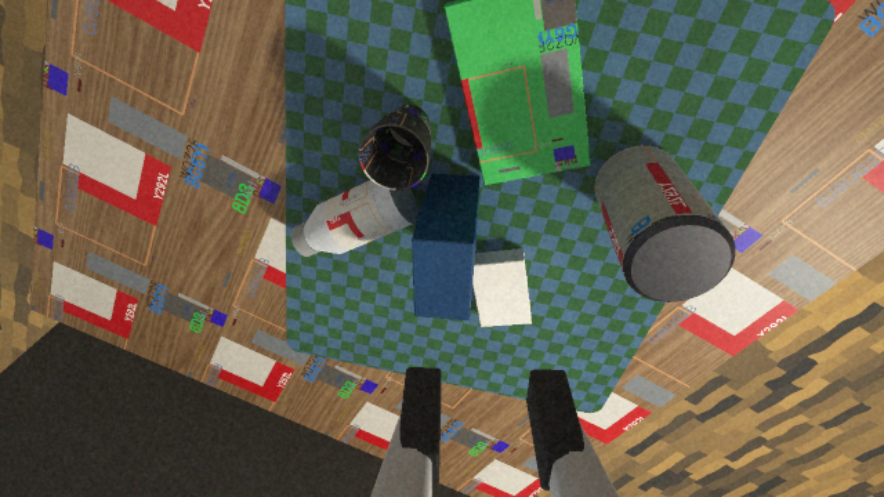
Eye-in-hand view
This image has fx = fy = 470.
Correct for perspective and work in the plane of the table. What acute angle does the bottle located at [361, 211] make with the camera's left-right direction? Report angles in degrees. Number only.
28

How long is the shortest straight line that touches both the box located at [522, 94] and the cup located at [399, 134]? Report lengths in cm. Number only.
3.1

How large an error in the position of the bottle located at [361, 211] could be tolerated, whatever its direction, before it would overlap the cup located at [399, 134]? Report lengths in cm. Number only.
1.6

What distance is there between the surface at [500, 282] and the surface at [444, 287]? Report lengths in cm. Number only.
11.4

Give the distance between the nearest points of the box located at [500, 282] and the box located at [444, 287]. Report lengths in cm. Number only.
1.0

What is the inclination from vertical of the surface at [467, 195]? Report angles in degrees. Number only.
0

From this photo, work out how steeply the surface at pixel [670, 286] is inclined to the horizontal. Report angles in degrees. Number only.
0

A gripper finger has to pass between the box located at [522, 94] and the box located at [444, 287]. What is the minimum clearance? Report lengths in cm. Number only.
0.4

